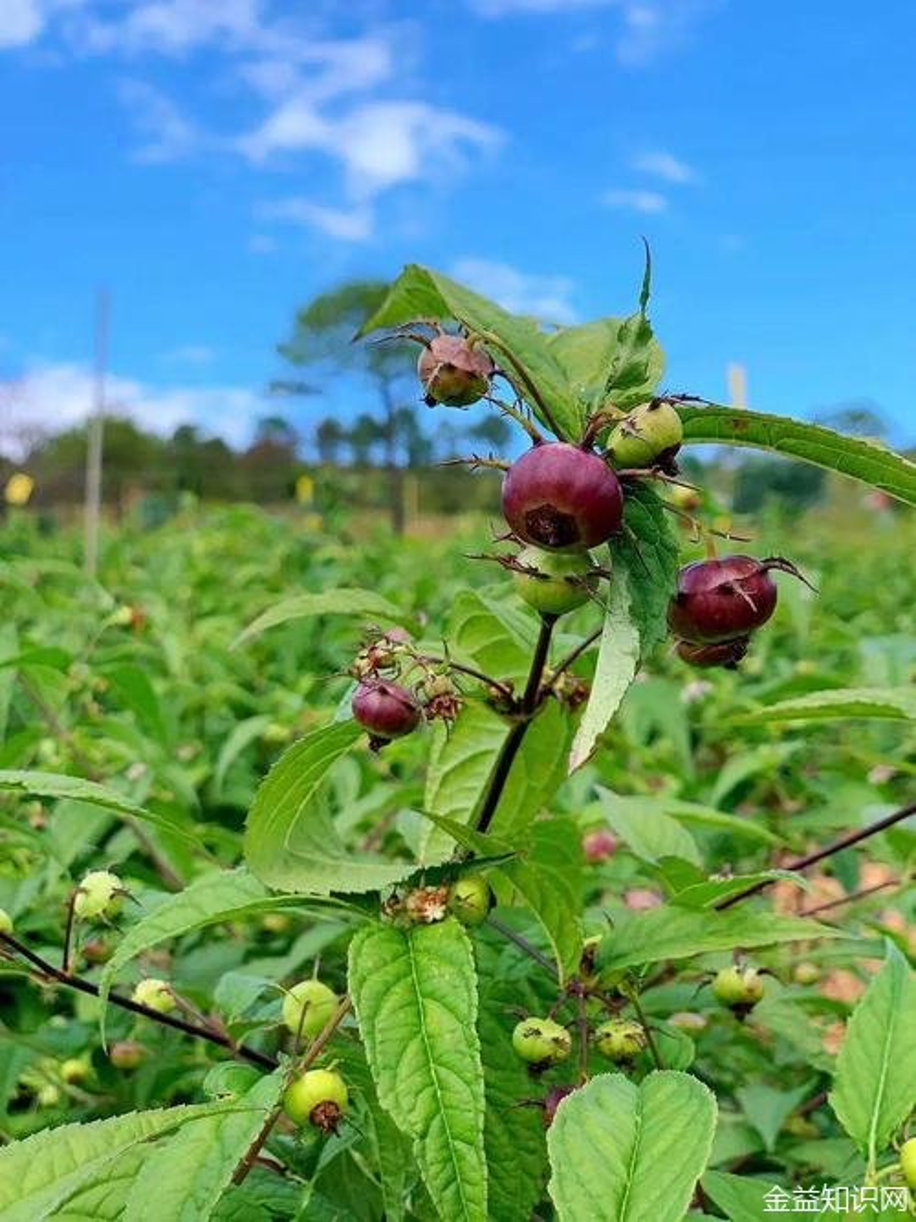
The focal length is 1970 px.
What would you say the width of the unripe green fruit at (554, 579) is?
1.4 cm

